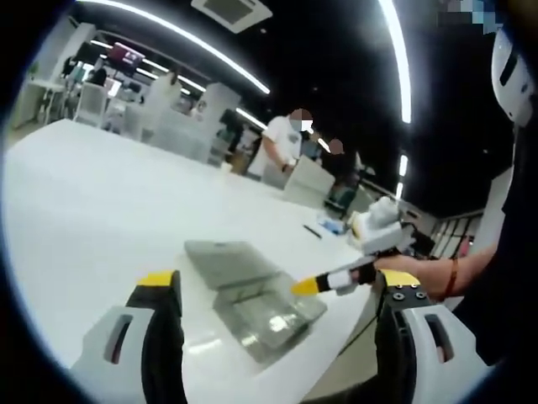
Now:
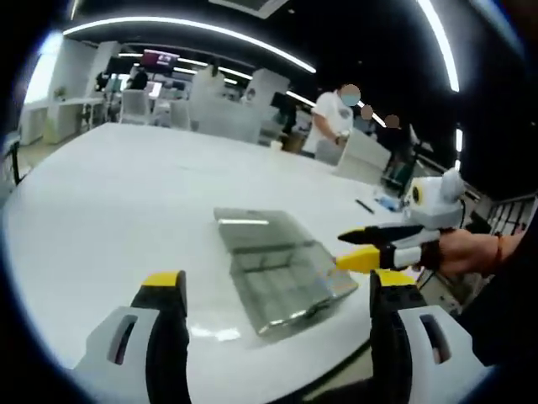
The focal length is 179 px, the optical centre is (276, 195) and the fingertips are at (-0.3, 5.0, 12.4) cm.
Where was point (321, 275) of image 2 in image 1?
[291, 301]
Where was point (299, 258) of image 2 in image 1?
[269, 288]
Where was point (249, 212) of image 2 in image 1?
[217, 245]
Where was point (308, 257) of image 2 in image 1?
[277, 286]
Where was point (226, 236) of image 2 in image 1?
[203, 271]
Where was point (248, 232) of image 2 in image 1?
[222, 267]
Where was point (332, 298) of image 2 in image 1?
[307, 320]
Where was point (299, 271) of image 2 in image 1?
[271, 299]
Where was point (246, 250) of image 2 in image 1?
[227, 286]
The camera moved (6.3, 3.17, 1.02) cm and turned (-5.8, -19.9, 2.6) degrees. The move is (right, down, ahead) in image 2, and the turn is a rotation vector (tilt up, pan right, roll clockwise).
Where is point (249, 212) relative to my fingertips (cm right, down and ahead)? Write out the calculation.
Same point in image 1: (217, 245)
Lens distortion: too large to triangulate
Depth by eye ≈ 35.8 cm
Right of the camera = (x - centre x) * depth / focal length = (249 - 276) * 35.8 / 179 = -5.4 cm
Down from the camera = (y - centre y) * depth / focal length = (212 - 195) * 35.8 / 179 = 3.4 cm
From the fingertips = (right, down, depth) - fingertips = (-5.4, 3.4, 35.8) - (-0.3, 5.0, 12.4) = (-5.1, -1.6, 23.4) cm
Between the fingers? no
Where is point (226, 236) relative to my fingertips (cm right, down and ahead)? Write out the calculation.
Same point in image 1: (203, 271)
Lens distortion: too large to triangulate
Depth by eye ≈ 26.6 cm
Right of the camera ≈ -7.8 cm
Down from the camera ≈ 6.4 cm
From the fingertips = (right, down, depth) - fingertips = (-7.8, 6.4, 26.6) - (-0.3, 5.0, 12.4) = (-7.5, 1.4, 14.2) cm
Between the fingers? no
